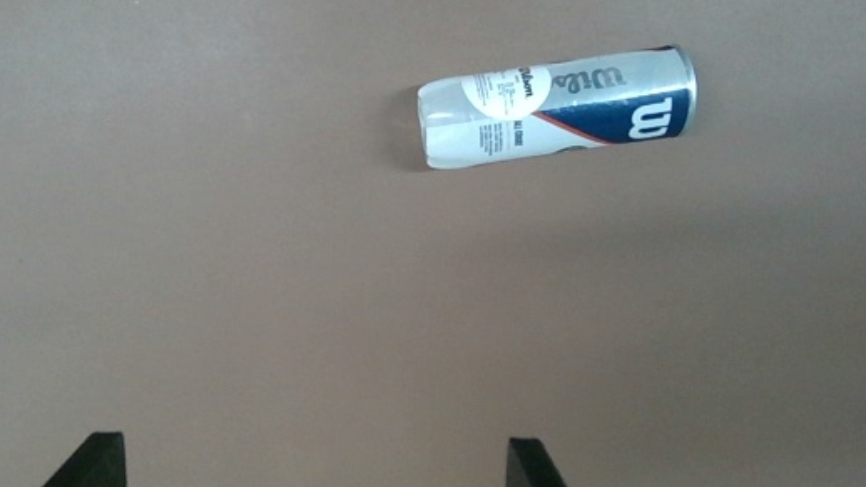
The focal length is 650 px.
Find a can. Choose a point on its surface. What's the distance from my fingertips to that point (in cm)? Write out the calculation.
Where the fingertips would meet: pixel (317, 475), depth ~ 16.4 cm
Can: pixel (617, 97), depth ~ 50.3 cm
Ahead = object depth - fingertip depth = 50.3 - 16.4 = 33.9 cm
Right of the fingertips ~ 21.3 cm
Down from the fingertips ~ -16.5 cm
Distance = sqrt(ahead**2 + right**2 + down**2) = sqrt(33.9**2 + 21.3**2 + (-16.5)**2) = 43.3 cm
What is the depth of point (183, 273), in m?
0.624
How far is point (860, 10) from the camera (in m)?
0.550
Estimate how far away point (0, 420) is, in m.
0.667
